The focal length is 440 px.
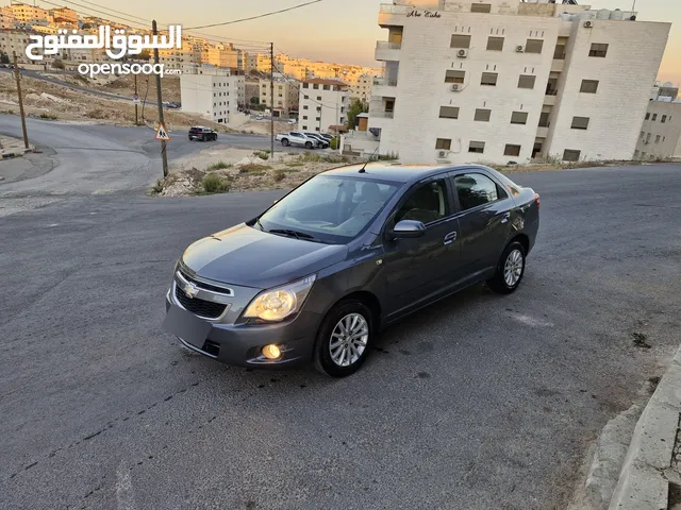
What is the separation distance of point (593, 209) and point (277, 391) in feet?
30.9

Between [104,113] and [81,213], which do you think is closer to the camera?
[81,213]

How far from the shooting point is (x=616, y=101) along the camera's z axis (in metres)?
38.1

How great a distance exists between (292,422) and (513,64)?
4270 cm

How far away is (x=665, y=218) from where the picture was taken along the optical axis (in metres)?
9.56

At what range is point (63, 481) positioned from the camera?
8.79 ft

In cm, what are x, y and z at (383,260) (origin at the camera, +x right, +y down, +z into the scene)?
(38, 5, 385)

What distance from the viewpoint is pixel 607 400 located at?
11.4 ft

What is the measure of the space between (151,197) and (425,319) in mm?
12465

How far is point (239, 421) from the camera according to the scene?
322cm

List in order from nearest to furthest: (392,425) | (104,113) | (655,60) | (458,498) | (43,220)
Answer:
(458,498) < (392,425) < (43,220) < (655,60) < (104,113)

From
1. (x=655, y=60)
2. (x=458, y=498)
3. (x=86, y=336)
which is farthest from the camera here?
(x=655, y=60)

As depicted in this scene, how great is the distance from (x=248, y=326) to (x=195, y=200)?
10742 mm

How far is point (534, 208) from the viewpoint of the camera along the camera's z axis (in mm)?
5773

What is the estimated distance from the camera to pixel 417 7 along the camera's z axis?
39.3m

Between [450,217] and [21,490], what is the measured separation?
4003 mm

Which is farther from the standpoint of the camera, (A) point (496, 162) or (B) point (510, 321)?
(A) point (496, 162)

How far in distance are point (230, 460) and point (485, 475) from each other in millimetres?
1617

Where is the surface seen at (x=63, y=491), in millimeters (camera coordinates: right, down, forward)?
(-1639, 1400, 2613)

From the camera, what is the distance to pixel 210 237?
14.4 feet

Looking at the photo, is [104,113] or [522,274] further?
[104,113]

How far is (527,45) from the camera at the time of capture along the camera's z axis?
3816cm

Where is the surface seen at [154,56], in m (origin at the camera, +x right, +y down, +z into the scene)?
(-7.87, -8.41, 18.72)
